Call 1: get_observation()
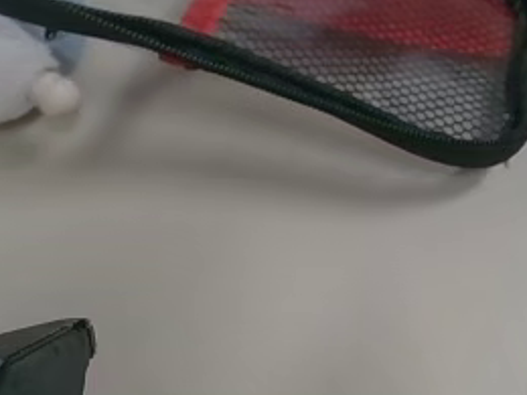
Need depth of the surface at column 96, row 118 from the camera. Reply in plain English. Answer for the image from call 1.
I'd say 26.0 cm.
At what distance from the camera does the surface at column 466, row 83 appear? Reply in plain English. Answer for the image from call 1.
Maybe 24.2 cm.
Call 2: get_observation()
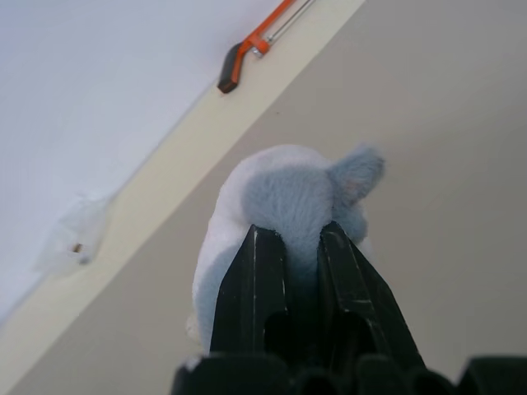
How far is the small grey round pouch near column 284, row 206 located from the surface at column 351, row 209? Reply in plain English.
Looks like 2.4 cm.
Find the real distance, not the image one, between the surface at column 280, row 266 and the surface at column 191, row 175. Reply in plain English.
Around 37.5 cm.
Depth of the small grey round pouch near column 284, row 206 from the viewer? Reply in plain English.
It's about 8.4 cm away.
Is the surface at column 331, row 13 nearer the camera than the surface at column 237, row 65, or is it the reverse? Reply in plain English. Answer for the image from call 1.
The surface at column 237, row 65, by the look of it.
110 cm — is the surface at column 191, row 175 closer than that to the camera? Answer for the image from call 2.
Yes.
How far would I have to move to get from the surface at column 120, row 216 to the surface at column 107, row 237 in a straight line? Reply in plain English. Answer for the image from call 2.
About 3.9 cm, straight-line.
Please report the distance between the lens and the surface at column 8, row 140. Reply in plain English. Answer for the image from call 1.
Roughly 25.6 cm from the viewpoint.
